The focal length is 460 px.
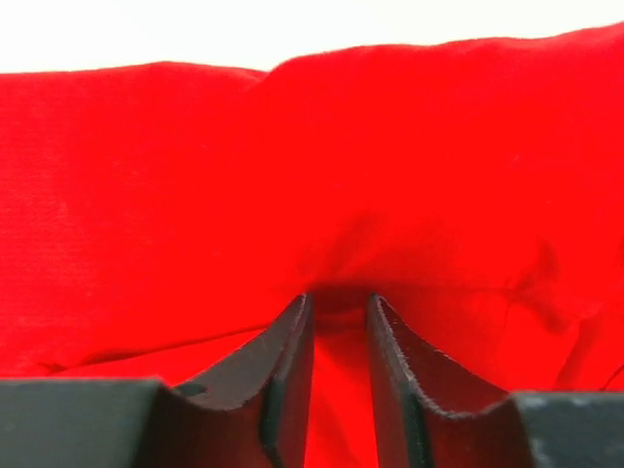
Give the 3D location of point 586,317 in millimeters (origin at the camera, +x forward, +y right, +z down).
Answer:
(137, 87, 26)

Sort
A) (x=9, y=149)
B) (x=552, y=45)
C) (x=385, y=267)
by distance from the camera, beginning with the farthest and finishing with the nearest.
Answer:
(x=9, y=149) > (x=385, y=267) > (x=552, y=45)

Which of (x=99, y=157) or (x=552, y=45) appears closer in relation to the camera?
(x=552, y=45)

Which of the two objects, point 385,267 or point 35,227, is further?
point 35,227

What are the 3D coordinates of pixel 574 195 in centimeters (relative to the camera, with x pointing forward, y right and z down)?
(12.5, 7.5, -1.1)

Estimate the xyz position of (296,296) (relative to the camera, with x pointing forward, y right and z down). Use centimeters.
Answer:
(15.5, -0.5, 2.1)

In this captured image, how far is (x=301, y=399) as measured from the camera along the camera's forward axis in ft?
0.37

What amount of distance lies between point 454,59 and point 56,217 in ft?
0.47

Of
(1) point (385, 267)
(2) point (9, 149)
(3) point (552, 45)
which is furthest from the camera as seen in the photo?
(2) point (9, 149)

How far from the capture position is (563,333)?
0.14 meters

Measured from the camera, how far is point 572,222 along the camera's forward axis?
0.13m

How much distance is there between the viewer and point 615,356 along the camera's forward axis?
0.14 metres

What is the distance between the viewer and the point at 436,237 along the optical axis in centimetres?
13.4

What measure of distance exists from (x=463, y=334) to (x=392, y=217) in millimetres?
48

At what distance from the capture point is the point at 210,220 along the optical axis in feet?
0.50

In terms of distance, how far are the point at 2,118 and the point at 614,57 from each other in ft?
0.61

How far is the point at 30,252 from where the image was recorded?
0.568 ft

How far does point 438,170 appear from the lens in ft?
0.42

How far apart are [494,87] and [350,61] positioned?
0.04m

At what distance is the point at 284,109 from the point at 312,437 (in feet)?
0.38

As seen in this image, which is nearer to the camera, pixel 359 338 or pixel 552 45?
pixel 552 45

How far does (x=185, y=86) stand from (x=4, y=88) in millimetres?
63

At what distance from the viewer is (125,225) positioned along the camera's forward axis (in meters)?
0.16
